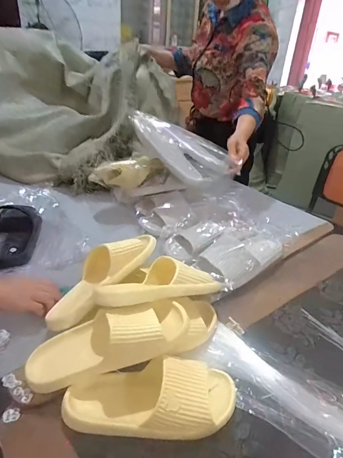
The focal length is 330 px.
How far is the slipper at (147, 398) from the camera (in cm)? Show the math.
Opposite edges: (62, 398), (236, 398)
True size across the line of sight ≈ 25.3 cm
Apparent size = 236 - 62 = 174 px
Depth = focal length · true size / apparent size = 330 · 25.3 / 174 = 48.0 cm
